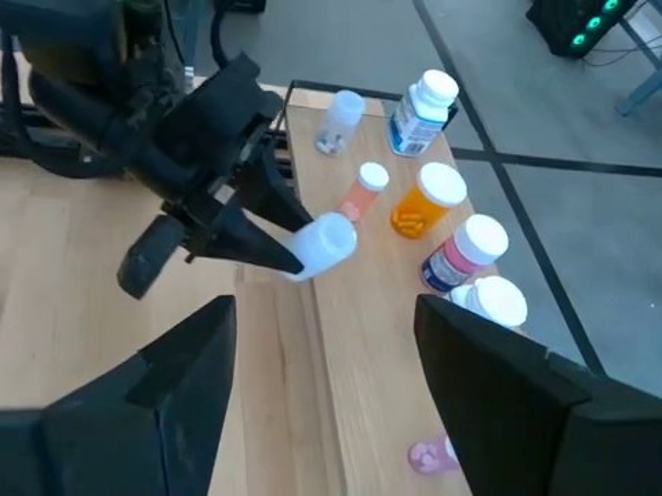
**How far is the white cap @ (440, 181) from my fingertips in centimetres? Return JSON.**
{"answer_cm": 31.9}

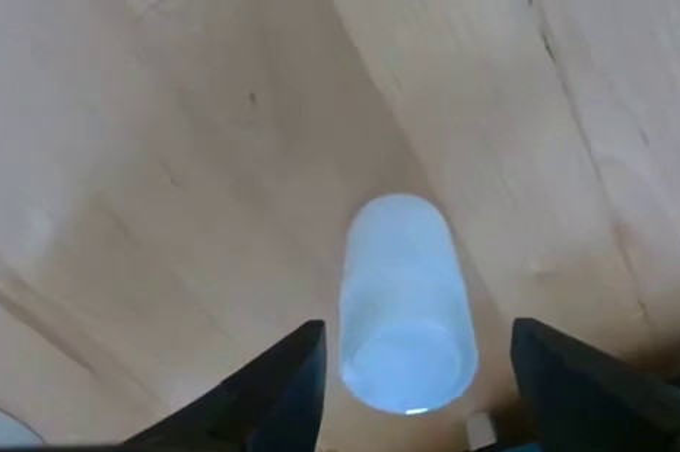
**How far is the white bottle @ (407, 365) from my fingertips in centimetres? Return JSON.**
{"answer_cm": 0.8}

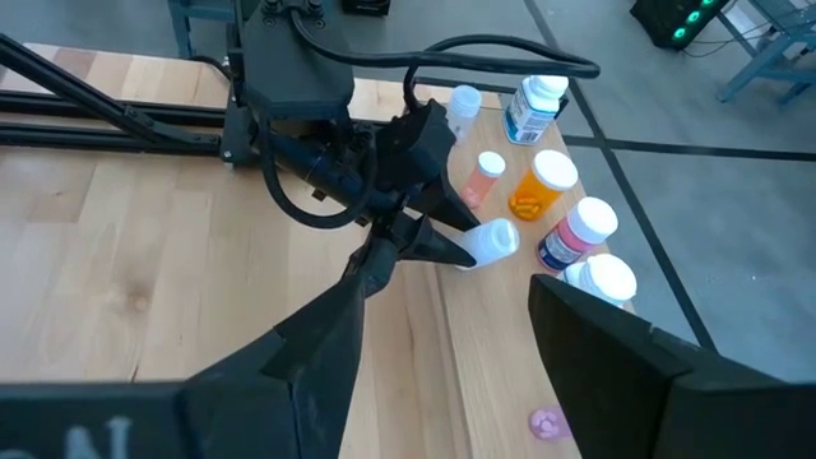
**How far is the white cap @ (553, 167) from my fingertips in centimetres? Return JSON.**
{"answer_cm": 31.6}

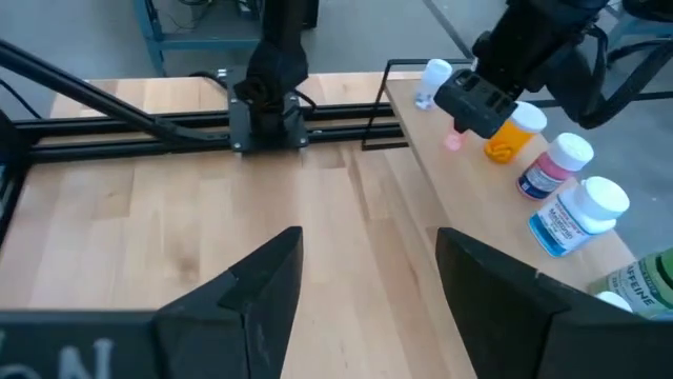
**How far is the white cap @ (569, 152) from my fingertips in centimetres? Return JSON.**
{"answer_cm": 33.0}

